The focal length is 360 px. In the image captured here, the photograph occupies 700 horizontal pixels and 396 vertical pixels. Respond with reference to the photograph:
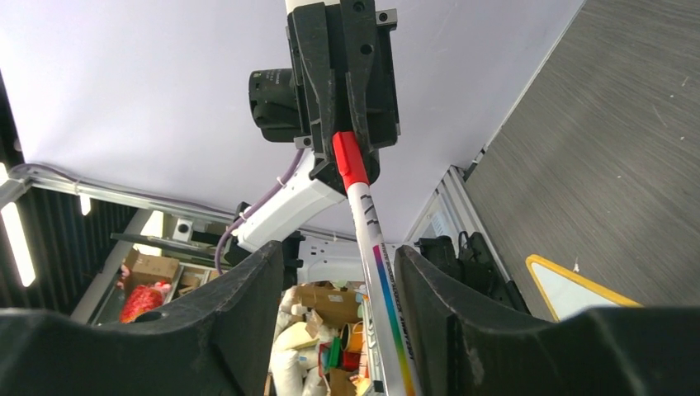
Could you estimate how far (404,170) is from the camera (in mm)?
845

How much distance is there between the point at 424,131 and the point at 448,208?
0.597 feet

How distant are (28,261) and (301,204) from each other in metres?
3.414

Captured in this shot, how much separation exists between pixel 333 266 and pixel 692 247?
16.23 inches

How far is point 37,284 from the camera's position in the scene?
299.2cm

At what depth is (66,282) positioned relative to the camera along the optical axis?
10.955 ft

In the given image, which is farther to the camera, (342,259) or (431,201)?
(431,201)

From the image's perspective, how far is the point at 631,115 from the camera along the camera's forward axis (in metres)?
0.445

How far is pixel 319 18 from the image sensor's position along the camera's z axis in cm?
22.8

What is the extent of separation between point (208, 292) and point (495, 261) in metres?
0.614

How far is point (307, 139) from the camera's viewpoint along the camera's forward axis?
27.1 cm

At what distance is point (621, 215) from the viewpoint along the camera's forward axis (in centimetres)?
42.8

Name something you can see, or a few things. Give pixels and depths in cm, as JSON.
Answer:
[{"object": "marker", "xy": [376, 247], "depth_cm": 13.0}]

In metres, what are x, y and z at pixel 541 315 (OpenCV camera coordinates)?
(0.280, 0.162, 0.508)

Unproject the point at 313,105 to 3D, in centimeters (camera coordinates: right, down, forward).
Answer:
(-2.2, -6.6, 24.4)

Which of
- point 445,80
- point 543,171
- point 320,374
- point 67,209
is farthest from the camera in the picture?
point 67,209

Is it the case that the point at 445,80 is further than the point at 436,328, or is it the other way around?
the point at 445,80

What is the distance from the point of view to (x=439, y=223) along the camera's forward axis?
834mm
